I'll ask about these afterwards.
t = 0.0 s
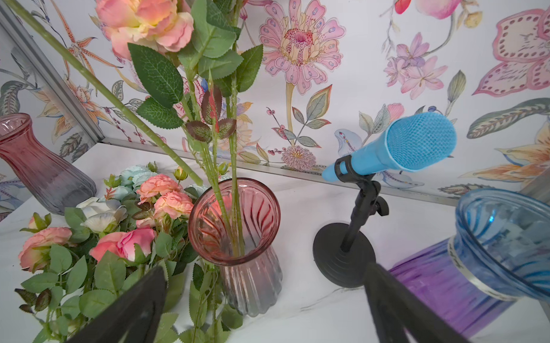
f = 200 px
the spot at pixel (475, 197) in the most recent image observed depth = 21.6 centimetres
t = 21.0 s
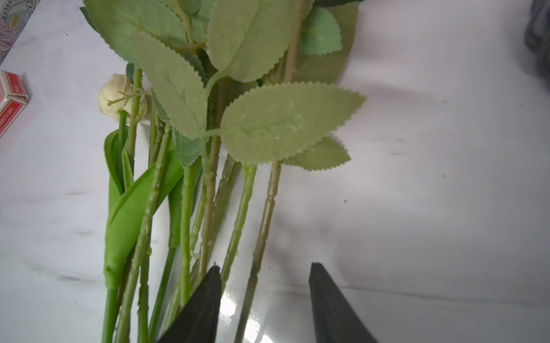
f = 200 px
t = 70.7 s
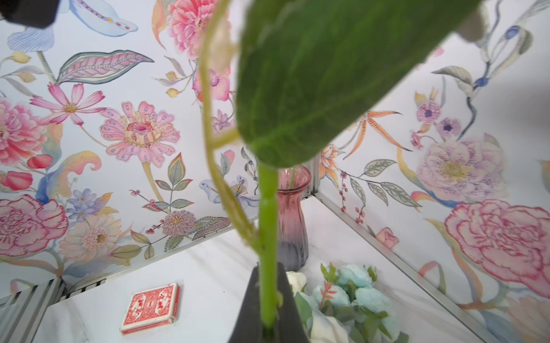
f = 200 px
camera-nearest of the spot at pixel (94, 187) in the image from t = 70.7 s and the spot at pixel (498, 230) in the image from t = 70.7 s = the spot at pixel (498, 230) in the image from t = 70.7 s
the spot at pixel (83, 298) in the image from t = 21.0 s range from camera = 15.8 centimetres
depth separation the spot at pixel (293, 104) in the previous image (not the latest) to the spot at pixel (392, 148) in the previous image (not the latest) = 3.7 centimetres
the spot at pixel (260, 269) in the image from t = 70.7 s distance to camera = 7.6 centimetres
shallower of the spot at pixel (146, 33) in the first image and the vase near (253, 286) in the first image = the spot at pixel (146, 33) in the first image
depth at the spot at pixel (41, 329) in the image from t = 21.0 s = 16.3 centimetres
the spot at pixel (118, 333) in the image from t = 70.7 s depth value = 36.7 centimetres
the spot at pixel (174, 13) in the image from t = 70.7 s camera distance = 37.0 centimetres
